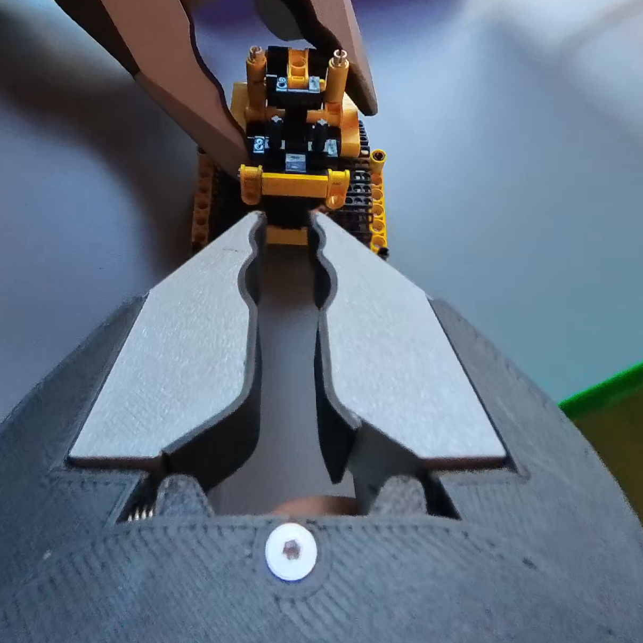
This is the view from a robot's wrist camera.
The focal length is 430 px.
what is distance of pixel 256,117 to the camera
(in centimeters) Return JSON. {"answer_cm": 16.0}
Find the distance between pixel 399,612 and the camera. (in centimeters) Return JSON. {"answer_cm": 5.1}
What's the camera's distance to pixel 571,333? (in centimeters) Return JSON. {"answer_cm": 20.0}
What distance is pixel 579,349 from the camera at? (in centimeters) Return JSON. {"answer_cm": 19.8}
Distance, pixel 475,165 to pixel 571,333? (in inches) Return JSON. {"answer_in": 3.8}
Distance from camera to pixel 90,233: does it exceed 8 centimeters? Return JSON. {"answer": true}
